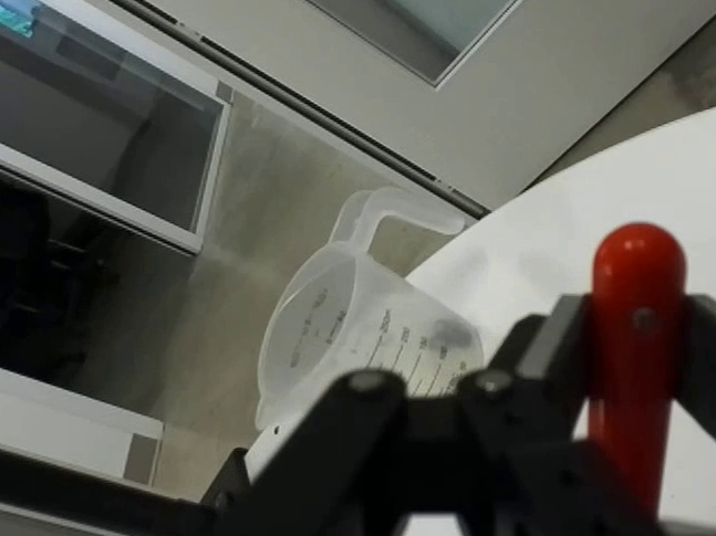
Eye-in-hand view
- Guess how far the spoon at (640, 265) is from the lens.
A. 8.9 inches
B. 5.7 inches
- B
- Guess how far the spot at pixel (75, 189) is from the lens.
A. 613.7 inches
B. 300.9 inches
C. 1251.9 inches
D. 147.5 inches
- D
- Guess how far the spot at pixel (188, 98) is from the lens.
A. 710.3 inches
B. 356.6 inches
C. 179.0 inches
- C
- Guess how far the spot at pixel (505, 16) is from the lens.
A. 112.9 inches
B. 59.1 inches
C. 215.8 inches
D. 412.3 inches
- B
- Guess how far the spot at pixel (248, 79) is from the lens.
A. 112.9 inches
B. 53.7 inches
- B
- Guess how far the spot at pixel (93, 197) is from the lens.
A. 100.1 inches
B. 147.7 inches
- B
